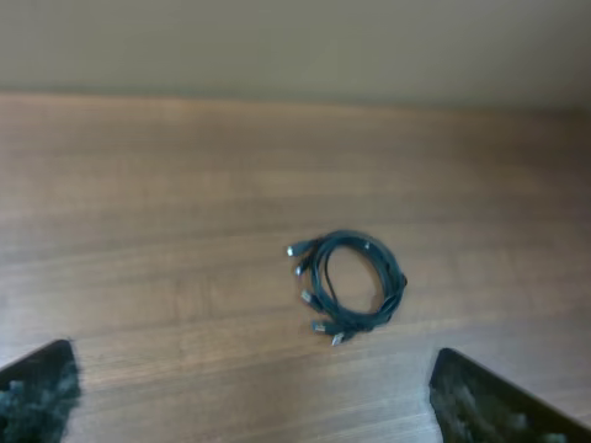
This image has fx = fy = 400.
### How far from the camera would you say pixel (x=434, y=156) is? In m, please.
0.675 m.

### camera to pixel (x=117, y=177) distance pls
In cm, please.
46.9 cm.

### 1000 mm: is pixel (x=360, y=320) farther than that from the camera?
No.

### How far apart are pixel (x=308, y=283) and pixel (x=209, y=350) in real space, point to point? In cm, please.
14.0 cm.

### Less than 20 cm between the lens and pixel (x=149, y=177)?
No.

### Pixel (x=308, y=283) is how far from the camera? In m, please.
0.478 m.

